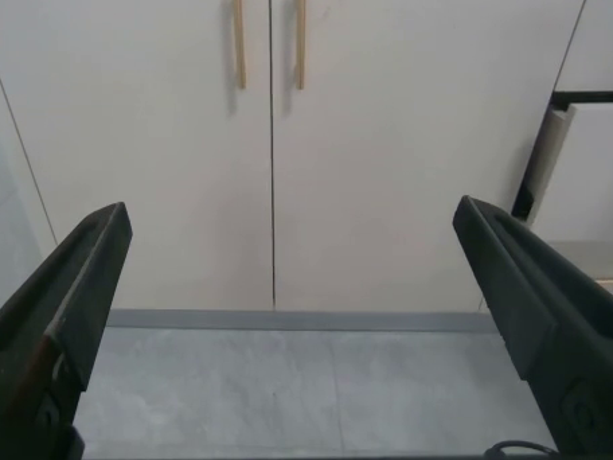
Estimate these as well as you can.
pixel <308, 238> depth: 809 mm
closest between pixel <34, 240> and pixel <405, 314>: Pixel <34, 240>
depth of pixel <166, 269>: 833 mm
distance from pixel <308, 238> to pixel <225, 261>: 167 mm
